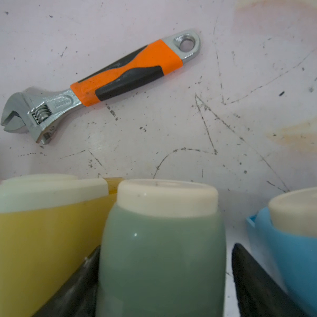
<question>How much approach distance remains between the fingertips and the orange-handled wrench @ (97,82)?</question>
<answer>Estimated 4.1 inches.</answer>
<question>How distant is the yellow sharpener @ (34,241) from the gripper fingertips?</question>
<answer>The yellow sharpener @ (34,241) is 2.5 inches away.</answer>
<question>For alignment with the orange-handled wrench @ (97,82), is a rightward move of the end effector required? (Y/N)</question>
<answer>N.</answer>
